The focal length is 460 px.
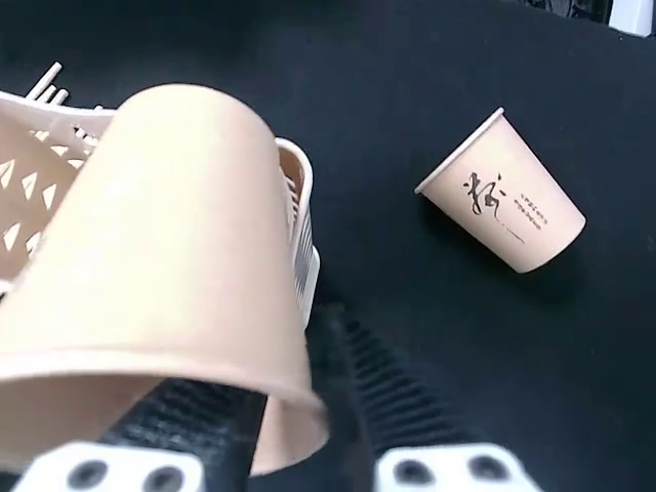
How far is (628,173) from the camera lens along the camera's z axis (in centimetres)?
32.0

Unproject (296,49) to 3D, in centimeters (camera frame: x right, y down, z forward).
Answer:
(-1.9, -14.3, 35.0)

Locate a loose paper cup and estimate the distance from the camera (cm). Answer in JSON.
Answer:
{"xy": [507, 205], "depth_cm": 26.1}

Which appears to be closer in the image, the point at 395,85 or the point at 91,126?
the point at 91,126

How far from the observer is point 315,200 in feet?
1.072

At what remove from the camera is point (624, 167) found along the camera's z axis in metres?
0.321

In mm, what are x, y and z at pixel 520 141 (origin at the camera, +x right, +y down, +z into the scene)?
(112, -55, 265)

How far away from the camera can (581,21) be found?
1.137ft

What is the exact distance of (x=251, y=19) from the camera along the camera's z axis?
356mm

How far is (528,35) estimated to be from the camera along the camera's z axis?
345mm

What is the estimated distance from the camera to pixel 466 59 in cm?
34.2

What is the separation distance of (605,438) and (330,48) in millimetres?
323

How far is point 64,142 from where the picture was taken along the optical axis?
8.24 inches

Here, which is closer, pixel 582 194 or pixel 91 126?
pixel 91 126

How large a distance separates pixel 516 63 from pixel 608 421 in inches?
9.89

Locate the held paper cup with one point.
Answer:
(175,257)

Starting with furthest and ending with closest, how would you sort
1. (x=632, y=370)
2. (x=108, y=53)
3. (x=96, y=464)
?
(x=108, y=53), (x=632, y=370), (x=96, y=464)

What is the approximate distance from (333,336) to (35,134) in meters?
0.173

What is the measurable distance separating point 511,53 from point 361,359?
0.314 meters
